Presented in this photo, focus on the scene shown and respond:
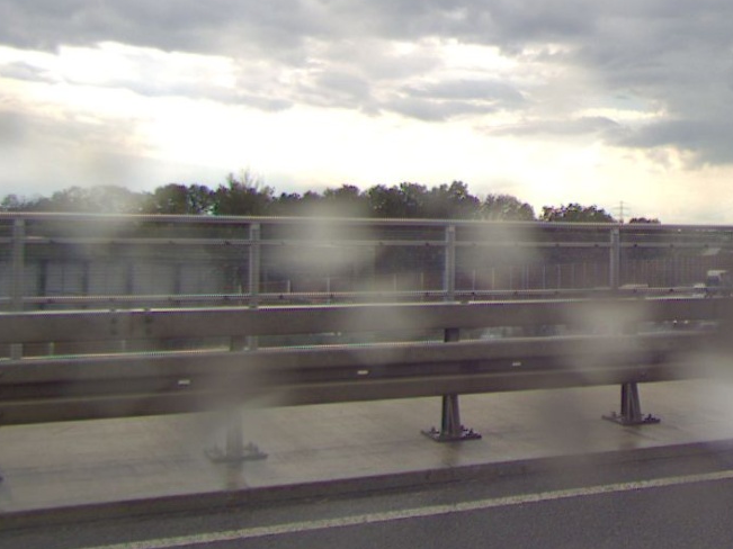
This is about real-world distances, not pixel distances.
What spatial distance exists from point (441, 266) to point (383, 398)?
264cm

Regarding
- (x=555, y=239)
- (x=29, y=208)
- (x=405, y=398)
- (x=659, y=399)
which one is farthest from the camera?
(x=555, y=239)

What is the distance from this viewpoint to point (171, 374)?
6329mm

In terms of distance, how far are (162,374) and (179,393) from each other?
0.43 ft

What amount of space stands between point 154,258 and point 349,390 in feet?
102

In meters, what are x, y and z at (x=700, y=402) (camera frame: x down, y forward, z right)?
(0.90, 7.78, 2.40)

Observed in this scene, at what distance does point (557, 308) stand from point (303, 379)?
5.83 feet

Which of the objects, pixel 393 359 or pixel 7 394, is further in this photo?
pixel 393 359

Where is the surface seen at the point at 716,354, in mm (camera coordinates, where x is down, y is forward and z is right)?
(547, 7361, 2390)

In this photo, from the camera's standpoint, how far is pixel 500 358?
22.8ft

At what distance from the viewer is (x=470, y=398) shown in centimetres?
809

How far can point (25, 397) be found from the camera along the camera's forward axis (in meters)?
6.10

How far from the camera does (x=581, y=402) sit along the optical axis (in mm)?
8079

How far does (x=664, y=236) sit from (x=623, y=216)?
1.81ft

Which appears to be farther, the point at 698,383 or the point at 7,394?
the point at 698,383

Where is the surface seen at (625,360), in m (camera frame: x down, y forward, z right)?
(0.56, 7.21, 1.71)

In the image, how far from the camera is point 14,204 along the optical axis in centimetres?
938

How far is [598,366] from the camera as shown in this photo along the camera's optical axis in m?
7.14

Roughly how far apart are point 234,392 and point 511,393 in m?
2.60

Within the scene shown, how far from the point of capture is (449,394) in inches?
280

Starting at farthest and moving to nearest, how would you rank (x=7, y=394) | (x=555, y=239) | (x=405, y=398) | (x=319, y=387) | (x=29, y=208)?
1. (x=555, y=239)
2. (x=29, y=208)
3. (x=405, y=398)
4. (x=319, y=387)
5. (x=7, y=394)

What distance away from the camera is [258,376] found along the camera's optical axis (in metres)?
6.45

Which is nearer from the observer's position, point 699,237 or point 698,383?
point 698,383
